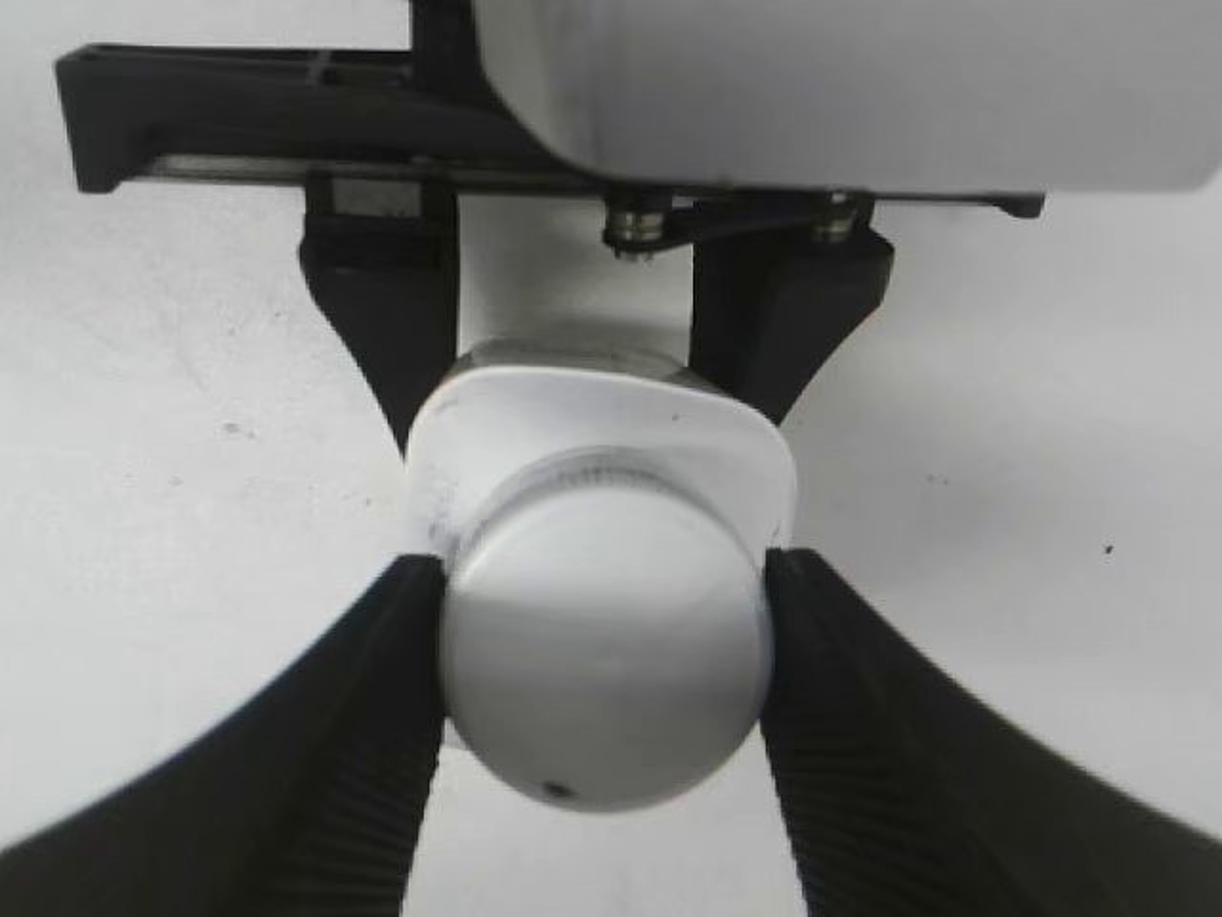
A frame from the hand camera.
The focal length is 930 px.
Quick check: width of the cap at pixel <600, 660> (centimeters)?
3.7 centimeters

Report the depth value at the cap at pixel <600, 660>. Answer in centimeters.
9.9 centimeters

